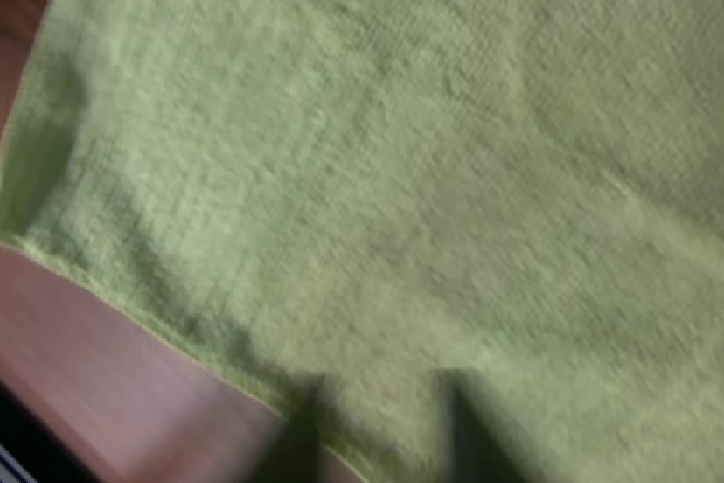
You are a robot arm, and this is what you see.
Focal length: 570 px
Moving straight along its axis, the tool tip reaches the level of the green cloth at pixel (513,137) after 9.8 centimeters.
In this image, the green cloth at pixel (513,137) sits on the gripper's right.
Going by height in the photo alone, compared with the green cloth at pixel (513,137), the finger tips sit lower.
